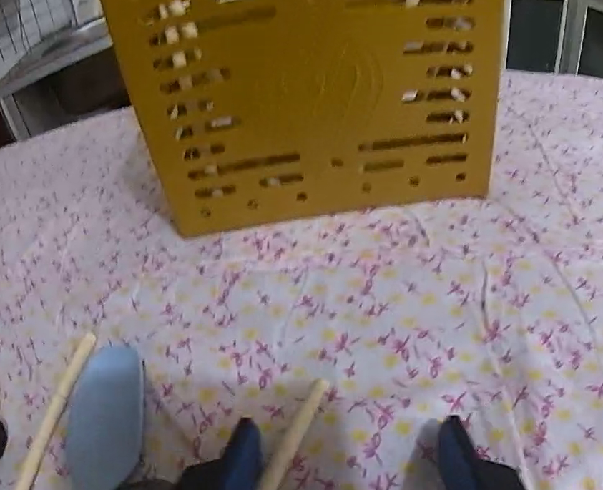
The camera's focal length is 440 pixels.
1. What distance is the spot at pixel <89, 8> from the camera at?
It's roughly 105.4 cm from the lens.
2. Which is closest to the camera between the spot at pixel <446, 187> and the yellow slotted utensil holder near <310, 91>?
Pretty sure it's the yellow slotted utensil holder near <310, 91>.
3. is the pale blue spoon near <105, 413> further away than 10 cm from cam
yep
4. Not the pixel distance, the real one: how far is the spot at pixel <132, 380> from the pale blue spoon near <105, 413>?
About 1.6 cm, straight-line.
